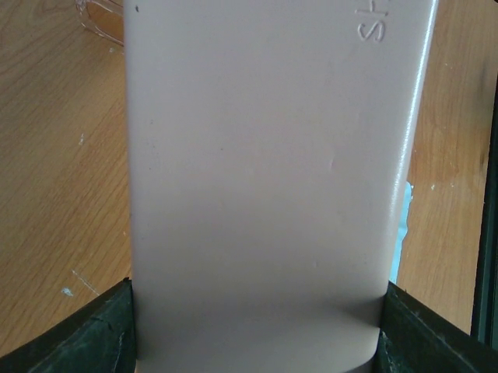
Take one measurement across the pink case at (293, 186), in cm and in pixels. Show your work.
Physical size: about 6.6 cm
Endpoints: (130, 186), (404, 186)
Size in pixels = 404 - 130 = 274 px
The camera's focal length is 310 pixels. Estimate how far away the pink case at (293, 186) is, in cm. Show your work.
Depth = focal length * physical size / size in pixels = 310 * 6.6 / 274 = 7.5 cm
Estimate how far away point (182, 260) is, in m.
0.077
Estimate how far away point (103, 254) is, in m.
0.223
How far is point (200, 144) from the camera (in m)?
0.071
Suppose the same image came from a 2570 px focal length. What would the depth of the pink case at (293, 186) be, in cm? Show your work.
Depth = focal length * physical size / size in pixels = 2570 * 6.6 / 274 = 61.9 cm
